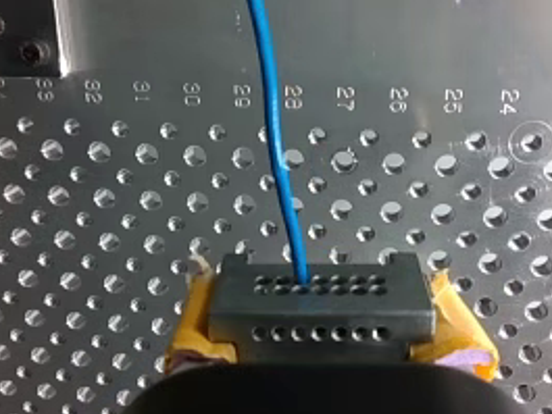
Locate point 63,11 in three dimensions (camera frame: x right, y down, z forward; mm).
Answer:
(-80, -74, 243)

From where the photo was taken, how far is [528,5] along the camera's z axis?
21.4 cm

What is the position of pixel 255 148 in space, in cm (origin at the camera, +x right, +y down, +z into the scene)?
(-0.8, -2.3, 24.9)

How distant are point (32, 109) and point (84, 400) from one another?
0.141 meters

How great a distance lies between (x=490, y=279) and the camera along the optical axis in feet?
0.822

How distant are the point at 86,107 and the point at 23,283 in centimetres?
9.1

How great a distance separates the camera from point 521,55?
0.722 ft

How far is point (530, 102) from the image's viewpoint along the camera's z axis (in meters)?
0.225

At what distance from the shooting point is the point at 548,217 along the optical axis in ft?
0.782

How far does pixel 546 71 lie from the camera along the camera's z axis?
22.0cm

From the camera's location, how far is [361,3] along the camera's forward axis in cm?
22.4

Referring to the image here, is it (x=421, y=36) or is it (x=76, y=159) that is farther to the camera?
(x=76, y=159)

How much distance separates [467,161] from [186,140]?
0.363ft

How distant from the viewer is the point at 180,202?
263 mm

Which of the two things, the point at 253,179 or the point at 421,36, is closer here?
the point at 421,36

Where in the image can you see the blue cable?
(278, 150)

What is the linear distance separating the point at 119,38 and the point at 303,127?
0.255ft

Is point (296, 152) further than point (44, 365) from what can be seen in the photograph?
No
